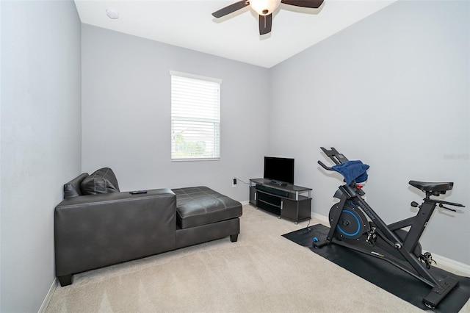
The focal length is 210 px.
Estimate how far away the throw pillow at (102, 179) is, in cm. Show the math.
Edges: (80, 184), (118, 184)
Real span ≈ 38.5 cm
Span in pixels = 118 - 80 = 38 px
Distance = focal length · real span / span in pixels = 210 · 38.5 / 38 = 212.8 cm
